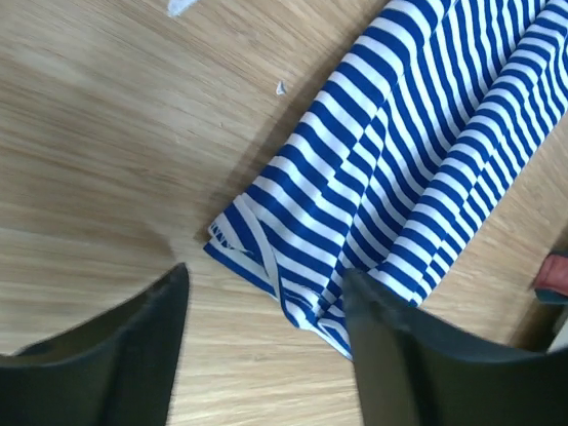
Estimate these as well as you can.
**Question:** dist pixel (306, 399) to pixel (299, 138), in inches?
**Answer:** approximately 6.8 in

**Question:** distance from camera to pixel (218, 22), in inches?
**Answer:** approximately 5.1 in

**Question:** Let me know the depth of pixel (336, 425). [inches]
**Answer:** approximately 11.4 in

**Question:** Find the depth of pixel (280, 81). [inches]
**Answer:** approximately 6.0 in

